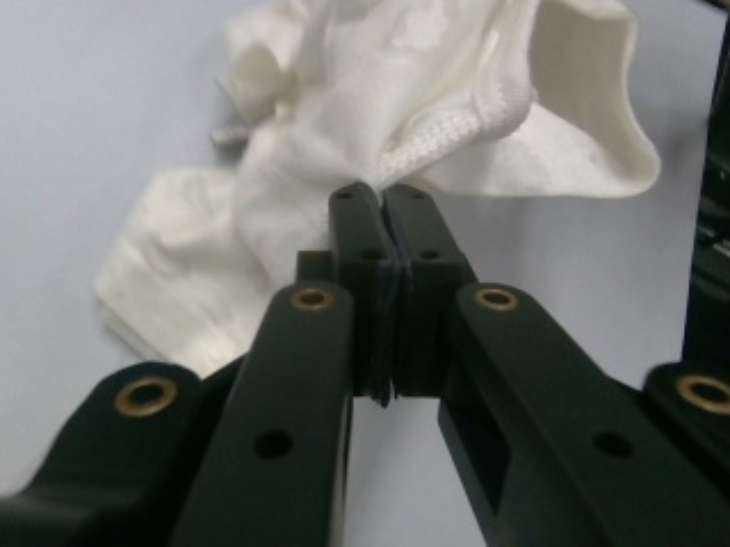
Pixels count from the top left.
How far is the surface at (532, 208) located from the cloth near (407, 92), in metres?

~0.143 metres

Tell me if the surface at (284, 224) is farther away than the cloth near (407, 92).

yes

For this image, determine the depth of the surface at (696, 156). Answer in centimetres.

It's 32.5 centimetres away.

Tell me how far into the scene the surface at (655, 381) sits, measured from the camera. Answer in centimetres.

Approximately 6.8 centimetres.

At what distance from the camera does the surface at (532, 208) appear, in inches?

10.0 inches, roughly.

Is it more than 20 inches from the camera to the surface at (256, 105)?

no

